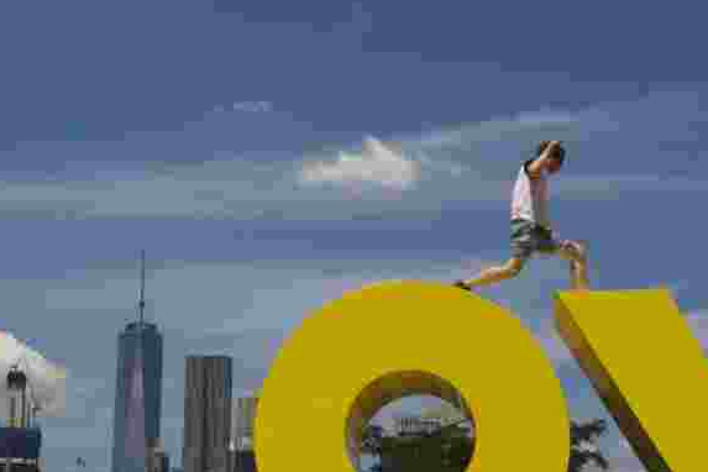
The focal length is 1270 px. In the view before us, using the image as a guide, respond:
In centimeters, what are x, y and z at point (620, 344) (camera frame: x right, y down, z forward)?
(379, 154, 1812)

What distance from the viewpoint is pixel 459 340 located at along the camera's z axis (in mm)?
18095

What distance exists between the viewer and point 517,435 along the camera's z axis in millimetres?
17709

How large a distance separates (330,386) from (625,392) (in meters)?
4.16

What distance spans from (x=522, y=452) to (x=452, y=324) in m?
2.04

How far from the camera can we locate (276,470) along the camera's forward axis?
58.9ft

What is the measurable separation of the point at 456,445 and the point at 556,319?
1714 cm

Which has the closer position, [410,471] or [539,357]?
[539,357]

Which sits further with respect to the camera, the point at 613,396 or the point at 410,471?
the point at 410,471

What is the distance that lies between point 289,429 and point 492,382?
2961 mm

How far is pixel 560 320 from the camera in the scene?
1891 centimetres

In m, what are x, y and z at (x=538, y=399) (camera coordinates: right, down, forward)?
(2.58, 2.30, 17.83)

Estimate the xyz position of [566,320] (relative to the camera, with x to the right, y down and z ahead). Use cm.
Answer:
(310, 124, 1863)

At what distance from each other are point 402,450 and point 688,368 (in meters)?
19.1

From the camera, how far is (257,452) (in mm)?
18058

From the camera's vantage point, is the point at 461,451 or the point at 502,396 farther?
the point at 461,451

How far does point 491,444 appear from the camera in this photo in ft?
58.0

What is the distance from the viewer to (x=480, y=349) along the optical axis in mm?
18043

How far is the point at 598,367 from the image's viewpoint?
18.6m

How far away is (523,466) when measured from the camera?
17.6 metres

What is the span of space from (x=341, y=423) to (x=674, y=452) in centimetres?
467
